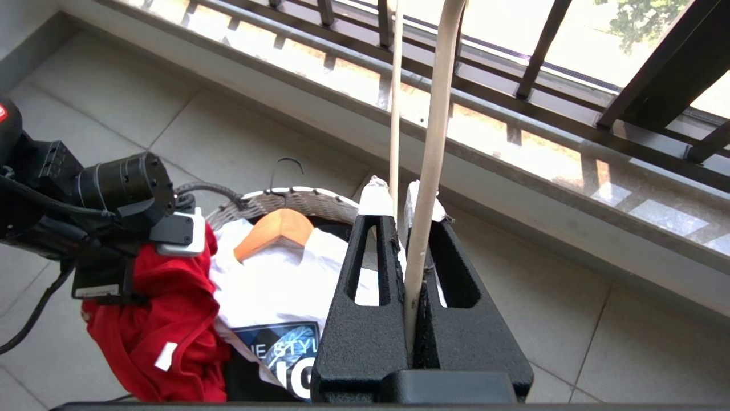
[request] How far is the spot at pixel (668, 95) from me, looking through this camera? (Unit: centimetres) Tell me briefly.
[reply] The depth is 49.1cm.
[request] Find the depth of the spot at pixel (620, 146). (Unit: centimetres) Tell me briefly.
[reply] About 54.0cm.
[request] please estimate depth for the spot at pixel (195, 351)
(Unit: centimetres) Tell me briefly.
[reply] Its depth is about 41.9cm.
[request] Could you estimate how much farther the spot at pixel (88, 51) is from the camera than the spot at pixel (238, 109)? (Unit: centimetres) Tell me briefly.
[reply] Estimated 16.1cm.
